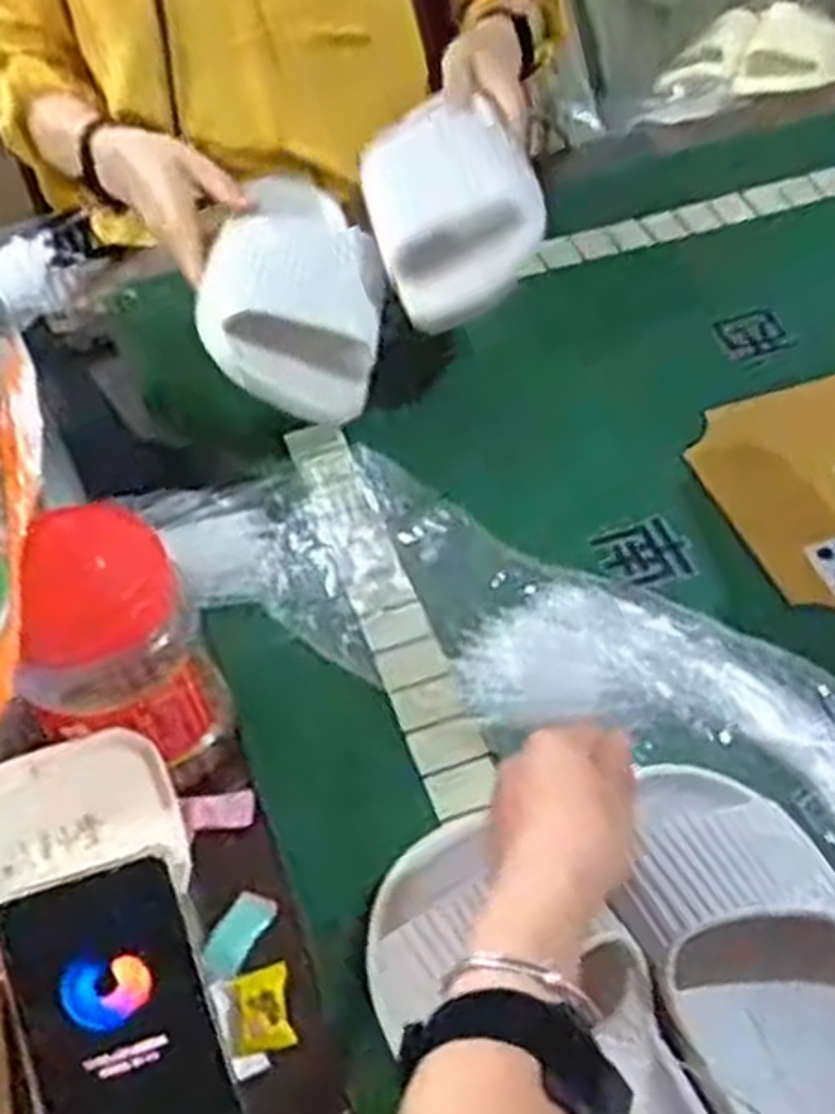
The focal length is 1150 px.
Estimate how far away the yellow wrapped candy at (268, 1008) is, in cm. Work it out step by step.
Endpoints: (256, 968), (269, 1054)
Actual size ≈ 4.0 cm
Size in the image = √((269 - 256)² + (1054 - 968)²) = 87 px
Depth = focal length · actual size / size in the image = 1150 · 4.0 / 87 = 52.9 cm
